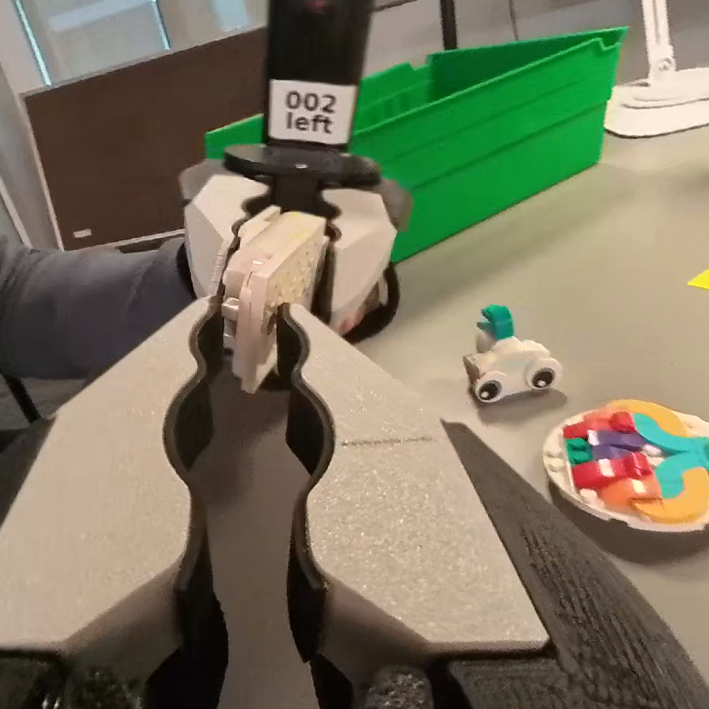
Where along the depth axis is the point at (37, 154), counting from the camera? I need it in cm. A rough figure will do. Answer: I'd say 294 centimeters.
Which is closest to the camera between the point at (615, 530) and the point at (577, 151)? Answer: That's the point at (615, 530).
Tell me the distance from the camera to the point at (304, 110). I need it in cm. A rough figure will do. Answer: That's 28 centimeters.
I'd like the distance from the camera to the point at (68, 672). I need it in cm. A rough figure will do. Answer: Maybe 6 centimeters.
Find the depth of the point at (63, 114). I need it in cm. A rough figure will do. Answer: Looks like 287 centimeters.
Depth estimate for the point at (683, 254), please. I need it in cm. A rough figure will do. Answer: Somewhere near 39 centimeters.
